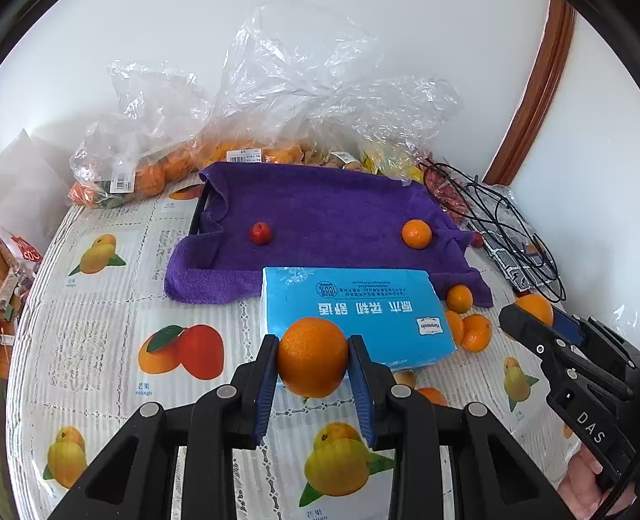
The camera is separated from the spot at pixel (345, 444) by 16.9 centimetres.
The distance between the camera and the spot at pixel (257, 159) comes out to 36.3 centimetres.
The actual distance between the spot at pixel (257, 159) and the spot at pixel (340, 288) is close to 26.2 centimetres.
